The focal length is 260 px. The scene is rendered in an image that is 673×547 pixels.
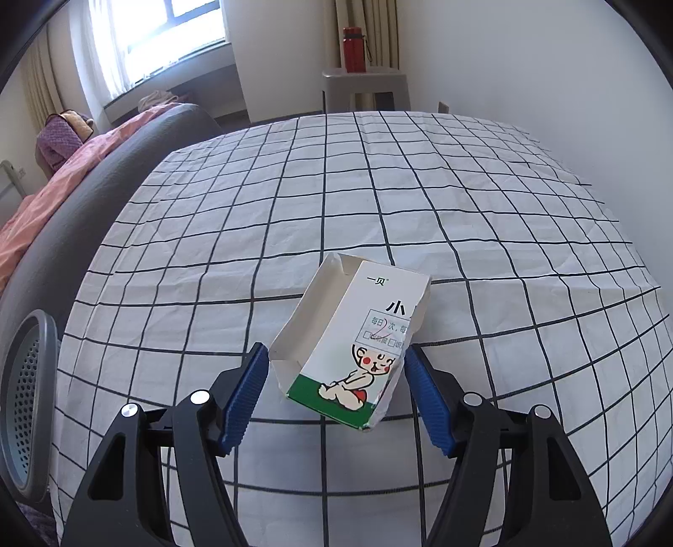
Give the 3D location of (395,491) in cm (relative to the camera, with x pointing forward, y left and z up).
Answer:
(9.2, -2.8, -10.1)

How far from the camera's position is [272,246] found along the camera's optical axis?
7.66 inches

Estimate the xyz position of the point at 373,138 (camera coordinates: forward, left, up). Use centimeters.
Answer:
(30.9, -4.9, 19.4)

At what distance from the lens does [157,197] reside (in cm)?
27.3

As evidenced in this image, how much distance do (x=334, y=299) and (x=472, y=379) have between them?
0.291ft

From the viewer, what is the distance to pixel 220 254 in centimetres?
19.7

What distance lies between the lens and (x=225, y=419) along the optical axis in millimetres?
64

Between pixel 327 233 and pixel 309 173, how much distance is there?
0.104 meters

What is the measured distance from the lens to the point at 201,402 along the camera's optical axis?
6.6 centimetres

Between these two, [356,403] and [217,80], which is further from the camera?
[217,80]

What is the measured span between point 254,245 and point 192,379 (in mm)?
113

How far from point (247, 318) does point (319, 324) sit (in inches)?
2.43

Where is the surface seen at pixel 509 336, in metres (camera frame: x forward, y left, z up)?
(0.132, -0.107, -0.034)

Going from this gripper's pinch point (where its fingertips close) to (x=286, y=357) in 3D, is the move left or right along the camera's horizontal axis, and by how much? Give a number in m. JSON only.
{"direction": "left", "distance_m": 0.024}

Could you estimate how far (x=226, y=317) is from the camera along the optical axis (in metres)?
0.160

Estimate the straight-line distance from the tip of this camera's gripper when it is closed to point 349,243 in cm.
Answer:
8.7

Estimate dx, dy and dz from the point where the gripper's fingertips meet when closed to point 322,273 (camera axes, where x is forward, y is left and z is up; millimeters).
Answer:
(6, 9, 41)

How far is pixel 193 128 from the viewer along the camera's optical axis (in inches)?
29.39

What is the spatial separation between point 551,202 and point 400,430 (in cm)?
28.9

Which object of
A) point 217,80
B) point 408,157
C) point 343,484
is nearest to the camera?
point 343,484

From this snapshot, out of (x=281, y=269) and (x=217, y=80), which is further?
(x=217, y=80)

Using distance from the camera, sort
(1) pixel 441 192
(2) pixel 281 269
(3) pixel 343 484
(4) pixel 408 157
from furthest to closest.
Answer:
(4) pixel 408 157, (1) pixel 441 192, (2) pixel 281 269, (3) pixel 343 484

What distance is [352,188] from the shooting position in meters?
0.233

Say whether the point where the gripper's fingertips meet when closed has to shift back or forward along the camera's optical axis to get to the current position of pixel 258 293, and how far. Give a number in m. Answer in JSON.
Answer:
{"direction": "forward", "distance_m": 0.040}

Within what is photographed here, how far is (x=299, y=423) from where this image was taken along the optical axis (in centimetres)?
11.8

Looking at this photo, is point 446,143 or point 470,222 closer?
point 470,222

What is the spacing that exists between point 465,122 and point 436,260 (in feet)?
1.197
